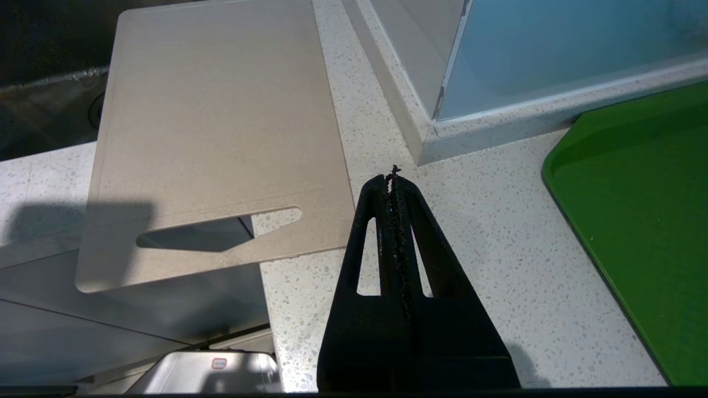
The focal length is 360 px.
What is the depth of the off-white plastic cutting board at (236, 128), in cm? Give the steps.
Actual span: about 26.8 cm
Edges: (95, 154), (334, 111)
Apparent span = sqrt((334 - 95)^2 + (154 - 111)^2) = 243 px
Depth = focal length * actual span / apparent span = 360 * 26.8 / 243 = 39.7 cm
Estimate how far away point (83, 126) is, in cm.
73.6
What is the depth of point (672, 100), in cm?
36.3
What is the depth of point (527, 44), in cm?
27.6
